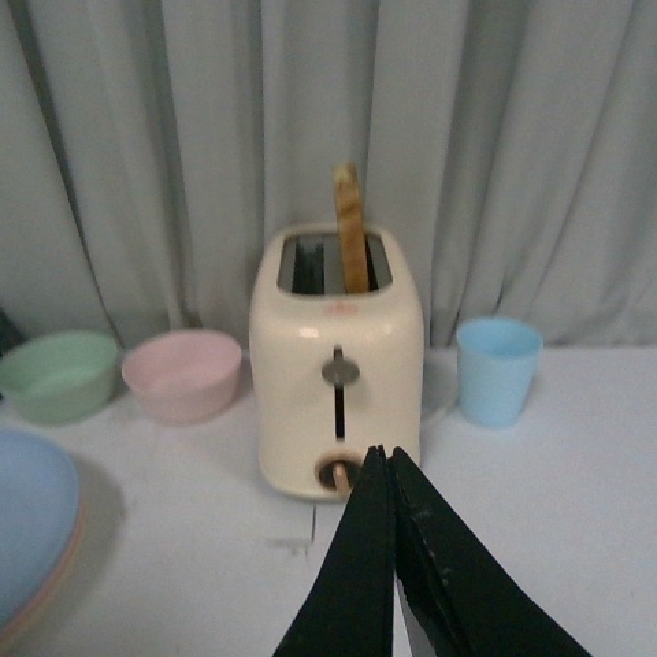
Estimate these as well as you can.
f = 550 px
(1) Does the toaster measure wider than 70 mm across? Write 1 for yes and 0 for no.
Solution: 1
